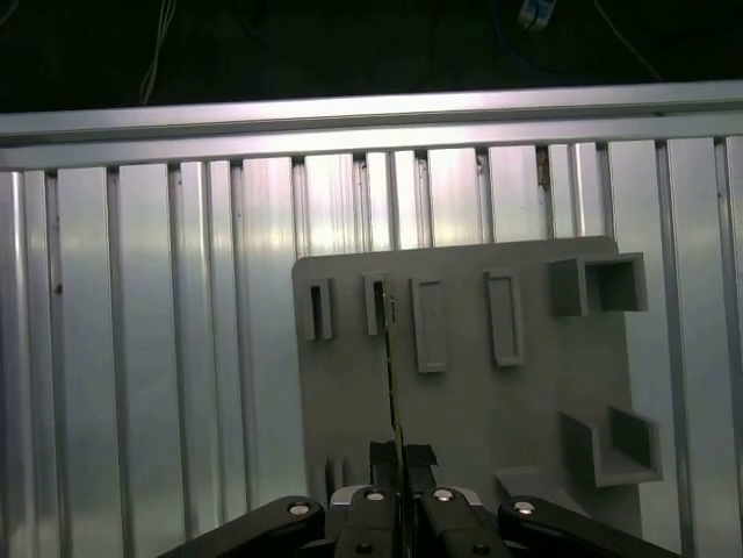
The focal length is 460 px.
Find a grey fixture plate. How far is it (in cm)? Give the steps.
Location: (512, 383)
Opposite edges: (303, 407), (628, 383)
Apparent size = √((628 - 303)² + (407 - 383)²) = 326 px
True size ≈ 20.4 cm
Depth = focal length · true size / apparent size = 460 · 20.4 / 326 = 28.8 cm
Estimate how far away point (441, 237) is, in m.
0.295
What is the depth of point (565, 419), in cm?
27.7
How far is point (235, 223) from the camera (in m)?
0.296
